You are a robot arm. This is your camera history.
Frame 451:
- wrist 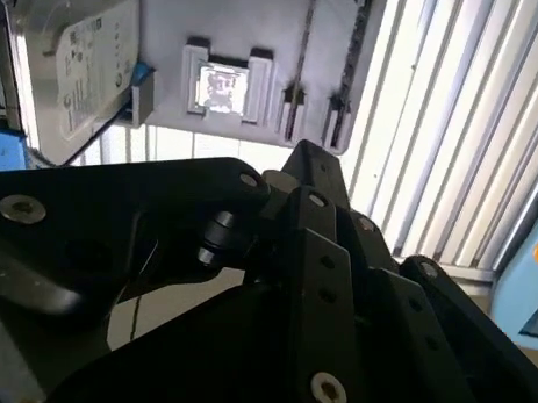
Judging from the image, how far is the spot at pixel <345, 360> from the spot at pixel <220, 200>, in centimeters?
5
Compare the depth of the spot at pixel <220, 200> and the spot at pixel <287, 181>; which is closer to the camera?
spot at pixel <220, 200>
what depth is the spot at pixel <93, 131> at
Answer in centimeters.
29
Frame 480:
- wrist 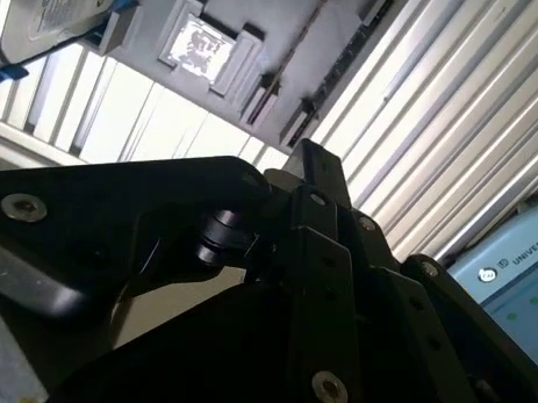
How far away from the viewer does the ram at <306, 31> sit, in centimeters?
32
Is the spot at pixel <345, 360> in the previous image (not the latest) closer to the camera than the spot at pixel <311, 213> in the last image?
Yes
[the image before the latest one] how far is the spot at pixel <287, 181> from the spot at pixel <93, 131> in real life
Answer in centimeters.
20
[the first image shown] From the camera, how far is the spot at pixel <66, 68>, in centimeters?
24
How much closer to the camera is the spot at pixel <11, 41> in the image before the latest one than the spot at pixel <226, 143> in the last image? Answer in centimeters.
19
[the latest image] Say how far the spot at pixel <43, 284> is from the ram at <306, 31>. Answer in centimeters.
29
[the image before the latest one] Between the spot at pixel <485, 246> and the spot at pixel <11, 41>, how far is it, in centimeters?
41
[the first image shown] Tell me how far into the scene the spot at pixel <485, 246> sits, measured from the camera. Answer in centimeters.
43
